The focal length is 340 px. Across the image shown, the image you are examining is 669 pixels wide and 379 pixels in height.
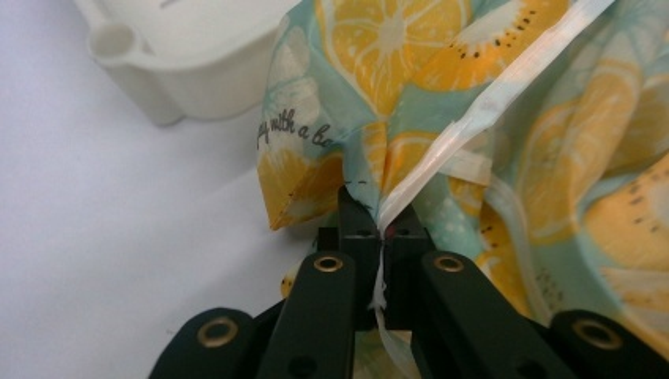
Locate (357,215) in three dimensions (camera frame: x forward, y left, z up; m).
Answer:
(0.089, -0.006, -0.007)

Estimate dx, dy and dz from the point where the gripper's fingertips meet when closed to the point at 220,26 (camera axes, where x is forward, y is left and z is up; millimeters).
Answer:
(39, 61, 81)

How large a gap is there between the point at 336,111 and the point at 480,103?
0.127ft

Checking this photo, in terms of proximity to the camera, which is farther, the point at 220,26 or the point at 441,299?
the point at 220,26

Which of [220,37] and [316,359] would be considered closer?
[316,359]

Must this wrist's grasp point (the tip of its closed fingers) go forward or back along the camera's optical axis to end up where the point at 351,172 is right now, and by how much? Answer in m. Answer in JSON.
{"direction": "back", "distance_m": 0.022}

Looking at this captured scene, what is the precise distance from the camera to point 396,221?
0.086 meters

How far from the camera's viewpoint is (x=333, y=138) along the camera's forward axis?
8.6cm

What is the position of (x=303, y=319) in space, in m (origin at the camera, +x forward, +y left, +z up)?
(0.060, 0.005, -0.023)

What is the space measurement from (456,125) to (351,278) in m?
0.049

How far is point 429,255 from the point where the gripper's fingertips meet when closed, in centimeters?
4.2

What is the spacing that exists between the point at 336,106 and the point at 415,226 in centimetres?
3.6

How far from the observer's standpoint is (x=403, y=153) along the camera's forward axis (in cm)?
9.0

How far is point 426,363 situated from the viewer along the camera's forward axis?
6.9 centimetres

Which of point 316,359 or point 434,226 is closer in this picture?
point 316,359

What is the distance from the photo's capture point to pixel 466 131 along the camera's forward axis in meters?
0.089

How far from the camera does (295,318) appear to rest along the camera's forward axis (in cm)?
6.1

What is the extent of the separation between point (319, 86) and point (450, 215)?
0.048 metres

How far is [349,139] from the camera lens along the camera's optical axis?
0.286 ft

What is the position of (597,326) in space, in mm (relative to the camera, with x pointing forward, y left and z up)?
(58, -45, -23)

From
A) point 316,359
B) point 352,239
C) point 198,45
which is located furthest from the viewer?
point 198,45

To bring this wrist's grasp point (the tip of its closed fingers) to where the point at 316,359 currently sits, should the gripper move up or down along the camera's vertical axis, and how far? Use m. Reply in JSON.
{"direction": "down", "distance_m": 0.019}

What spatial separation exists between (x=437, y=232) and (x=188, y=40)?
133 millimetres

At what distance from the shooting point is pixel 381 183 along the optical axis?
9.0 cm

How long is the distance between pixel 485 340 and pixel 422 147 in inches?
1.99

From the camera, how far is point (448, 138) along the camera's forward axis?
89 millimetres

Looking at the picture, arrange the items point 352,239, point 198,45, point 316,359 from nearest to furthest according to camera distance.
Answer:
point 316,359
point 352,239
point 198,45
